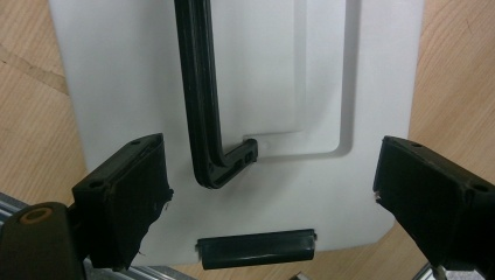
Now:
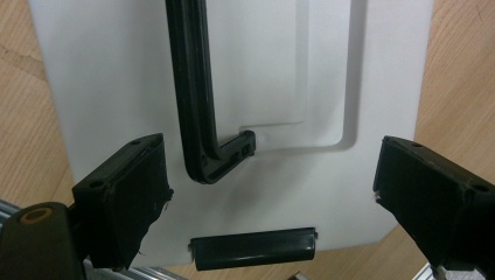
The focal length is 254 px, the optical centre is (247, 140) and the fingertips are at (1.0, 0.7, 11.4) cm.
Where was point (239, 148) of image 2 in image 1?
[242, 155]
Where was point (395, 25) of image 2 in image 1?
[386, 41]
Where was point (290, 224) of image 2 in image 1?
[290, 226]
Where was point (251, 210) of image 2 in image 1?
[254, 213]
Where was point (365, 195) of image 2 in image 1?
[363, 197]
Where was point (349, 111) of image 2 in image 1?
[345, 120]
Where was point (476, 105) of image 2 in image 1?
[469, 113]
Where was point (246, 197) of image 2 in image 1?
[250, 200]
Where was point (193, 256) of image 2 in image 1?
[200, 255]
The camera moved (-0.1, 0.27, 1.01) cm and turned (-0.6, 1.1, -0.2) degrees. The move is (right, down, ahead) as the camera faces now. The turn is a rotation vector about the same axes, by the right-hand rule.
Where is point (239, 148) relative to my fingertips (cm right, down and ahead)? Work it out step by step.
In image 1: (242, 155)
Lens distortion: small
Without the rotation = (242, 155) rotated by (0.6, -1.1, 0.2) degrees = (237, 152)
Parallax in y = 152 - 148 = 4 px, too small to triangulate
Depth: about 11.4 cm
Right of the camera = (x - centre x) * depth / focal length = (239 - 247) * 11.4 / 254 = -0.4 cm
Down from the camera = (y - centre y) * depth / focal length = (148 - 140) * 11.4 / 254 = 0.4 cm
From the fingertips = (right, down, depth) - fingertips = (-0.4, 0.4, 11.4) - (1.0, 0.7, 11.4) = (-1.4, -0.3, 0.0) cm
Between the fingers? yes
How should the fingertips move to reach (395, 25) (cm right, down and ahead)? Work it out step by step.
In image 1: (386, 41)
Lens distortion: small
Without the rotation = (386, 41) rotated by (0.6, -1.1, 0.2) degrees = (381, 39)
Parallax in x = 381 - 395 = -14 px
Pixels from centre = 381 - 247 = 134 px
Depth = (focal length * move right - pixels from centre * move ahead) / parallax = (254 * (-0.1) - 134 * 1.01) / (-14) = (-25.4 - 135.34) / (-14) = -160.74 / (-14) = 11.5 cm
Right of the camera = (x - centre x) * depth / focal length = (395 - 247) * 11.5 / 254 = 6.7 cm
Down from the camera = (y - centre y) * depth / focal length = (25 - 140) * 11.5 / 254 = -5.2 cm
From the fingertips = (right, down, depth) - fingertips = (6.7, -5.2, 11.5) - (1.0, 0.7, 11.4) = (5.7, -5.9, 0.1) cm
Between the fingers? no
